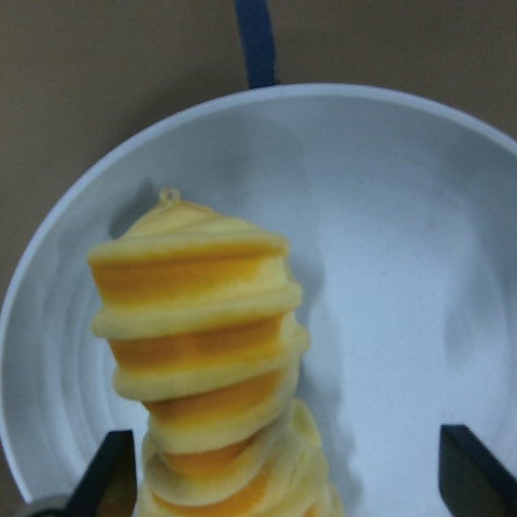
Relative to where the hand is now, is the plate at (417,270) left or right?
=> right
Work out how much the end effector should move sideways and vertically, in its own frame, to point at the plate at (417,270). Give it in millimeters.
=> right 46 and up 54
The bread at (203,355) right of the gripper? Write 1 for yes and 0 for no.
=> 0
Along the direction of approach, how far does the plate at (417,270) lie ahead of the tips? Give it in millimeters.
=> 14
